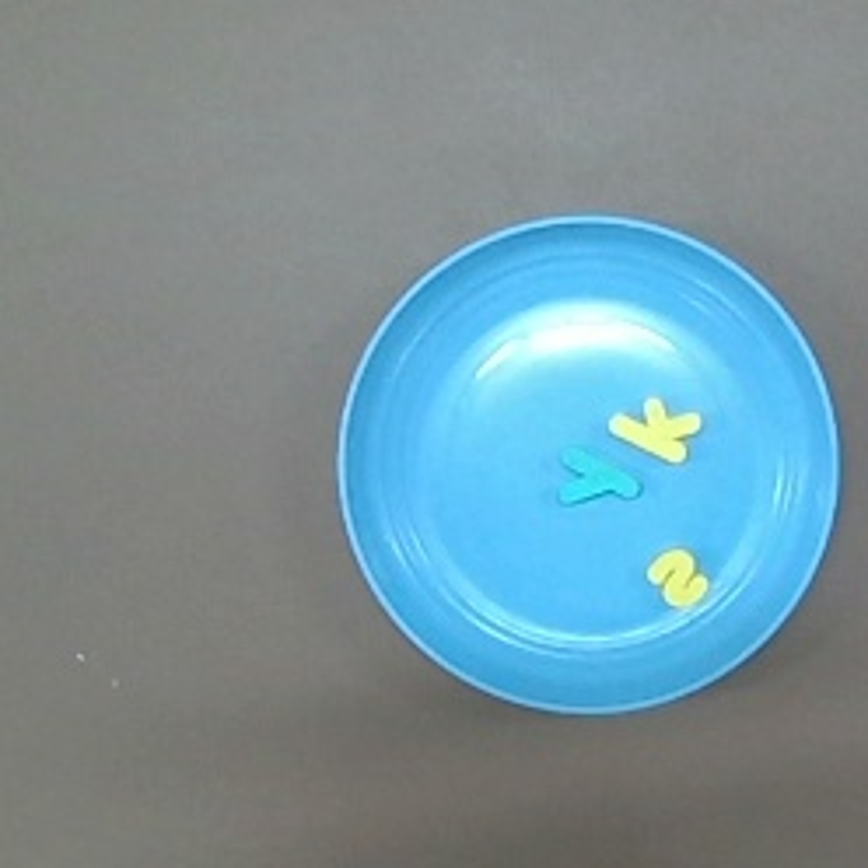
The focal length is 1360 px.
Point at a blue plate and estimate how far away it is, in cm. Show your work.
Position in the image: (593, 421)
Edges: (341, 465), (838, 465)
Size in the image = 838 - 341 = 497 px
Real size ≈ 19.6 cm
Depth = focal length × real size / size in the image = 1360 × 19.6 / 497 = 53.6 cm
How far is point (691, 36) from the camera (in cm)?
53.8
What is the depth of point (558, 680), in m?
0.553
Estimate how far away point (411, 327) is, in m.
0.535
